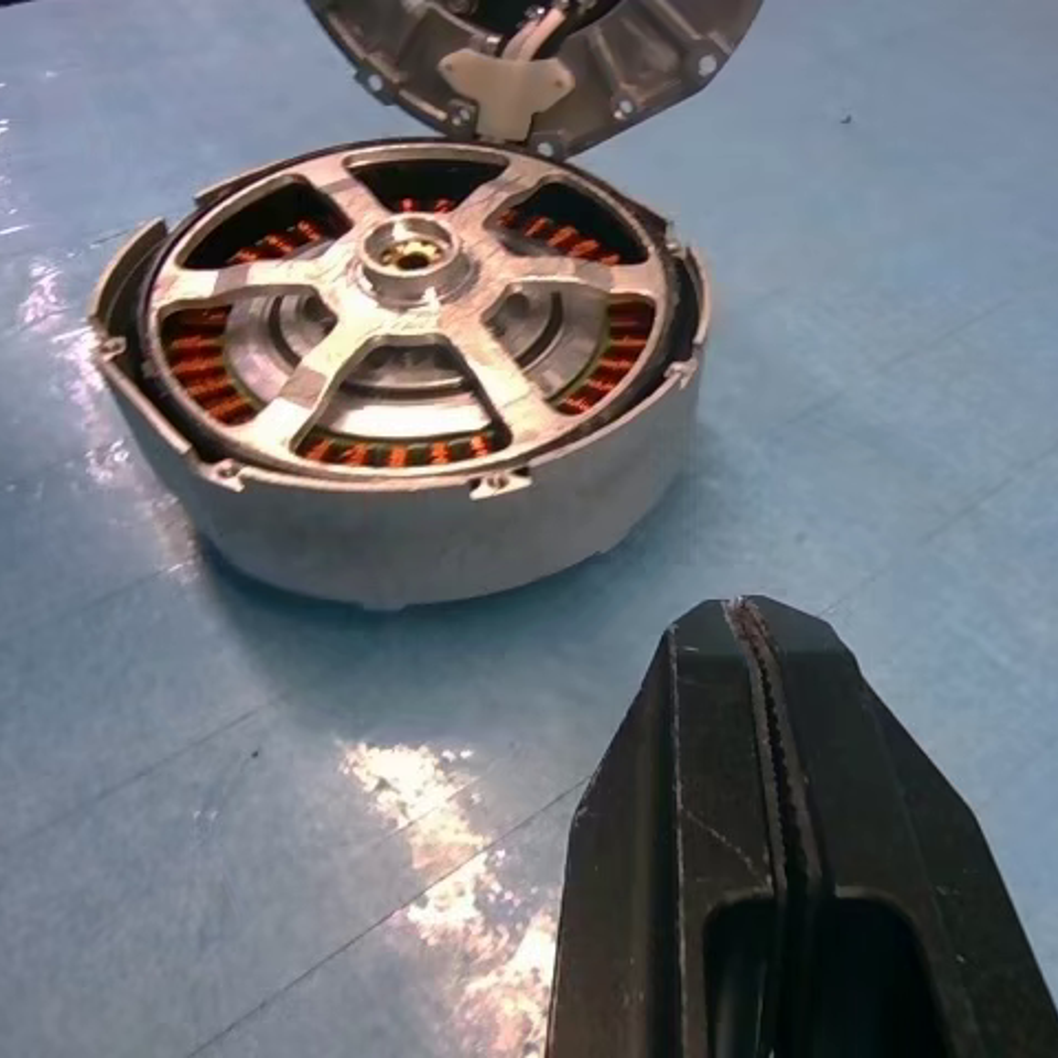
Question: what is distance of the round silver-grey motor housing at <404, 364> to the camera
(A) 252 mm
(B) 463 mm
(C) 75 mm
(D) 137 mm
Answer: (D)

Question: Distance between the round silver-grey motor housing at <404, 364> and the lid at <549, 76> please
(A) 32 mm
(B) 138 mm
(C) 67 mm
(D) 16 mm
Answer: (C)

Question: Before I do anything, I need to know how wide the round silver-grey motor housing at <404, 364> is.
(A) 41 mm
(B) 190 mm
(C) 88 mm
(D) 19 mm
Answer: (C)

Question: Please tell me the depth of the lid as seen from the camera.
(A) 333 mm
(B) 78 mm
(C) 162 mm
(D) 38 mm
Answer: (C)

